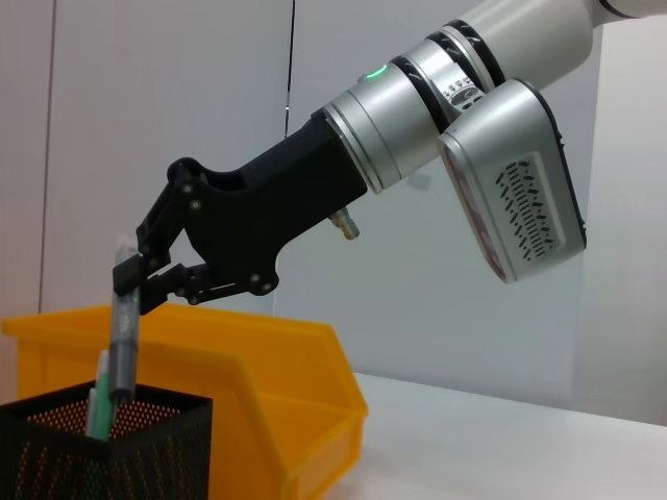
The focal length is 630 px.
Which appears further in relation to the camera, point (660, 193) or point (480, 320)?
point (660, 193)

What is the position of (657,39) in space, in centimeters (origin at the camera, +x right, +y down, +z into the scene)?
(111.6, -72.2, 216.0)

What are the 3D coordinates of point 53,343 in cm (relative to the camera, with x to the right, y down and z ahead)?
(-17.3, 5.8, 40.8)

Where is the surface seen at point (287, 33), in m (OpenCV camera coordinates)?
(-0.053, -0.297, 0.865)

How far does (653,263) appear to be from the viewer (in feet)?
7.174

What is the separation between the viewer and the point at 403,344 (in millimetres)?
821

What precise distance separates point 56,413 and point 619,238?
7.316ft

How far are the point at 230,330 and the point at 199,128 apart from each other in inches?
11.56

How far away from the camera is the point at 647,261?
2194mm

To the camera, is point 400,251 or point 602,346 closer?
point 400,251

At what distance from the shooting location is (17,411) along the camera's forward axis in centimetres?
28.9

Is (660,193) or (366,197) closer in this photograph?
(366,197)

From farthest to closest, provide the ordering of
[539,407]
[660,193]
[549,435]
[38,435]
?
1. [660,193]
2. [539,407]
3. [549,435]
4. [38,435]

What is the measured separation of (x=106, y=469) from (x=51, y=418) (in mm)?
75

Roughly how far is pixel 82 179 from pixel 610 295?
207.0 cm

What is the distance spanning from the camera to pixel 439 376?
80.5 cm

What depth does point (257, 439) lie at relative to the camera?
0.355 metres

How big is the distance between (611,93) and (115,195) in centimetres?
205.4

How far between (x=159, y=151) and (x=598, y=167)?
1945 mm

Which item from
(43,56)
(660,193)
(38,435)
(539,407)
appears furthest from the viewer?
(660,193)

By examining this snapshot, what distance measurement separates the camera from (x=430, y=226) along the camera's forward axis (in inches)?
31.81

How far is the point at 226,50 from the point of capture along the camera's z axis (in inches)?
29.27

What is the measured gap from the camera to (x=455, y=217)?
798mm
